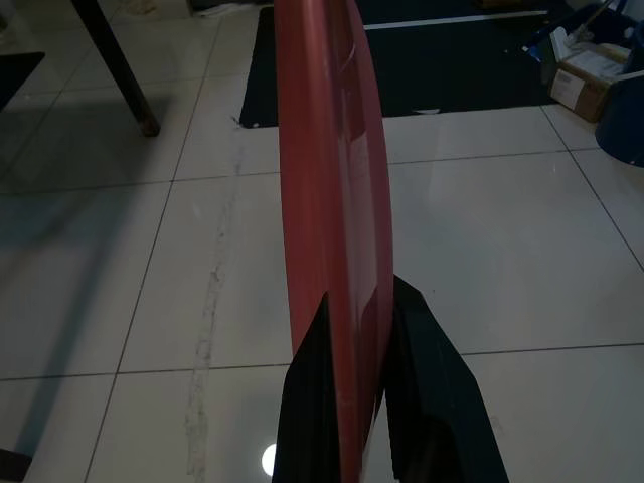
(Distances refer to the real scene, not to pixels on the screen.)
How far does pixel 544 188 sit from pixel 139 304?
3.356ft

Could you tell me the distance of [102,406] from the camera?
2.664ft

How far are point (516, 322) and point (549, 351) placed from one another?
0.078m

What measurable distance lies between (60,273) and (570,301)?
1.170m

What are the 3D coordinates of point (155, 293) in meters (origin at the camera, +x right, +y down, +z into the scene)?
(-0.389, 0.126, 0.955)

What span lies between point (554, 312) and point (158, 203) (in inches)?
39.47

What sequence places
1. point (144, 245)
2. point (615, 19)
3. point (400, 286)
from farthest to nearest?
point (615, 19) > point (144, 245) > point (400, 286)

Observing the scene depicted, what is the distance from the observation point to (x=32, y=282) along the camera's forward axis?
3.271ft

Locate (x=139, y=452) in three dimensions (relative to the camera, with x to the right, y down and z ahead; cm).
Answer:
(-33.6, 39.0, 75.3)

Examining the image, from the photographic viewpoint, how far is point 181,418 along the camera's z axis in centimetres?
78.3

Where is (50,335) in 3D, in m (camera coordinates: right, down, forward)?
(-0.605, 0.214, 0.913)

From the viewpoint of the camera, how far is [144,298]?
3.112 feet

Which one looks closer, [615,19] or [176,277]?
[176,277]

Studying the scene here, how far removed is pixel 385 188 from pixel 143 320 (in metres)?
0.946

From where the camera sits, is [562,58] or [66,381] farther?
[562,58]

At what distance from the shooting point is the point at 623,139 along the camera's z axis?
1.043 m

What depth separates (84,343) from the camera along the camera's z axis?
35.27 inches

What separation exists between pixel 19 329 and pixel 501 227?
44.53 inches

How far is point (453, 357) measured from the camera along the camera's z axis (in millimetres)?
73

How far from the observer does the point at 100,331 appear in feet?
2.981

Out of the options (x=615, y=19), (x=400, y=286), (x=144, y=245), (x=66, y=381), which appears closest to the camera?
(x=400, y=286)

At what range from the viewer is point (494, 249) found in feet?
3.098
